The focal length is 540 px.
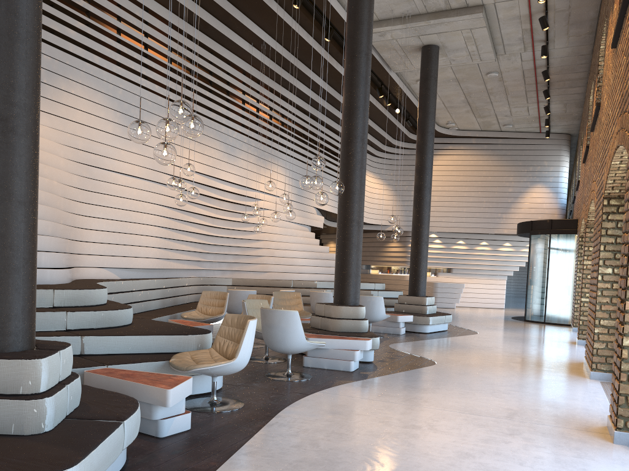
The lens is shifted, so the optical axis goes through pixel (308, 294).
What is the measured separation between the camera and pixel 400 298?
11669 mm

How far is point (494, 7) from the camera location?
9.92 meters

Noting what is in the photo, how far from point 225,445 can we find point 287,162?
10.4 m

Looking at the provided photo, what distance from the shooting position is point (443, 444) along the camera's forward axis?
3827mm

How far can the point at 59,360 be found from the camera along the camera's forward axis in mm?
2853

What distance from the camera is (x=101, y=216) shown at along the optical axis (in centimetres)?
790

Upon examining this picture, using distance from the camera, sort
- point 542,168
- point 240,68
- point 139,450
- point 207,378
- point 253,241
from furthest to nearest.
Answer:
1. point 542,168
2. point 253,241
3. point 240,68
4. point 207,378
5. point 139,450

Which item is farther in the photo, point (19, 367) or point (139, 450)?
point (139, 450)

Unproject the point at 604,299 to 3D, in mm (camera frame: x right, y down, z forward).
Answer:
(3572, 68, 6537)

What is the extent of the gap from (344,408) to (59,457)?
9.09ft

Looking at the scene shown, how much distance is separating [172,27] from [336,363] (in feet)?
21.9

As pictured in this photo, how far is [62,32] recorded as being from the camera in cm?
712

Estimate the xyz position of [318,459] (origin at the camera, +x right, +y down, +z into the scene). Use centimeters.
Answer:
(6, 104, 341)

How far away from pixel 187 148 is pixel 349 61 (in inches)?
139

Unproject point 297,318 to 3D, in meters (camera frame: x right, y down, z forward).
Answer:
(-0.11, 0.26, 5.67)

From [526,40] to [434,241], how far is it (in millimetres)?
9101

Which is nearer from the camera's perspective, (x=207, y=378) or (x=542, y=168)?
(x=207, y=378)

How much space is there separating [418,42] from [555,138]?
930 centimetres

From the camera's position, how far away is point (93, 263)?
25.7ft

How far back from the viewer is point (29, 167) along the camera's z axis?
110 inches

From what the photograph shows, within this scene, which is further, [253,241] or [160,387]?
[253,241]

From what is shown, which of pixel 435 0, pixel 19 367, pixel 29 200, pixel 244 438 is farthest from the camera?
pixel 435 0

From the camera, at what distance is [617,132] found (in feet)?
17.7
